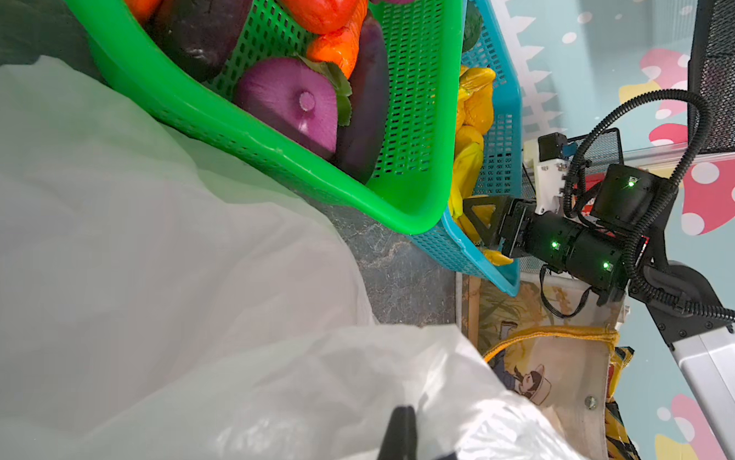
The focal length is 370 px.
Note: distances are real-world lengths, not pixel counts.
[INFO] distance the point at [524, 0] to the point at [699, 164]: 568 millimeters
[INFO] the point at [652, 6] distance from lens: 459 millimeters
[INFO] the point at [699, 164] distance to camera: 704 millimeters
